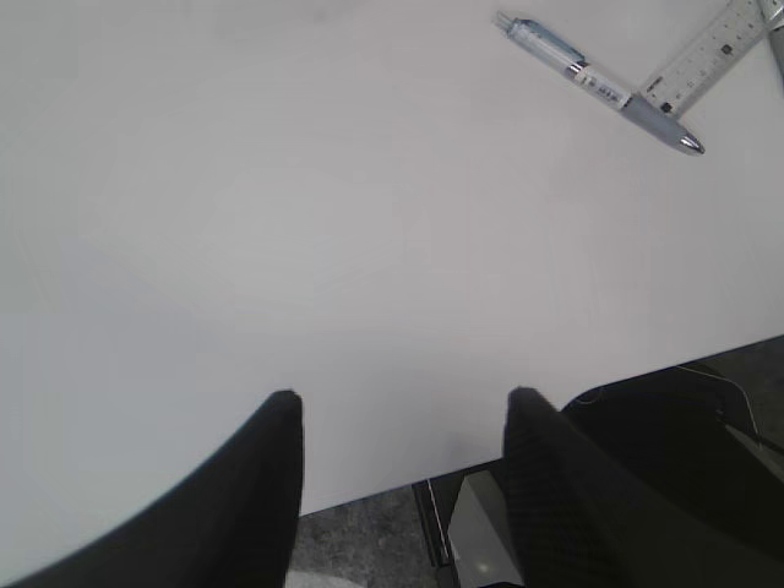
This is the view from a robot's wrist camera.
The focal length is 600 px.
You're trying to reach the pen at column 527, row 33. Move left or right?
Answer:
Right.
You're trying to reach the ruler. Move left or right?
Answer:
Right.
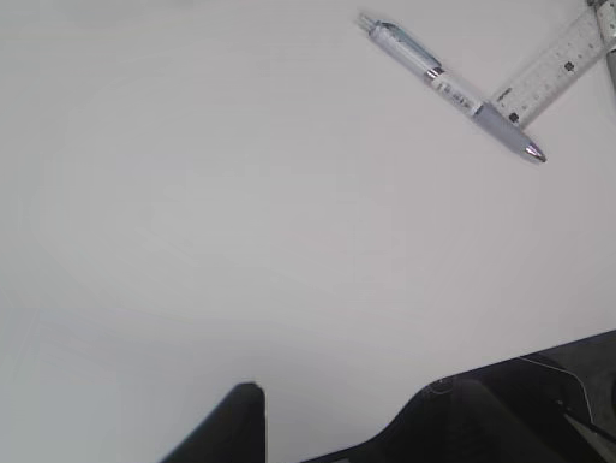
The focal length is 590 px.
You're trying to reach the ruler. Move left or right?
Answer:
Right.
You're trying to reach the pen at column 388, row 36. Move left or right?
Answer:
Right.
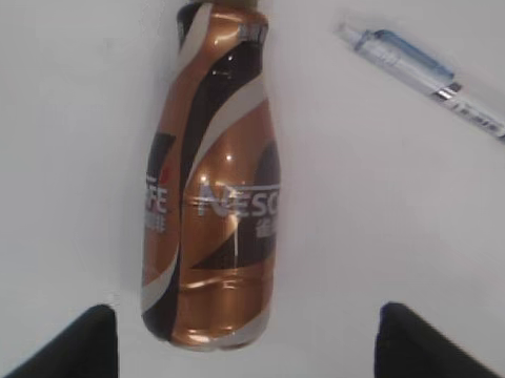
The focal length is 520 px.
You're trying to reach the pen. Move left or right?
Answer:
Right.
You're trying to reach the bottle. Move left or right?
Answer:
Left.
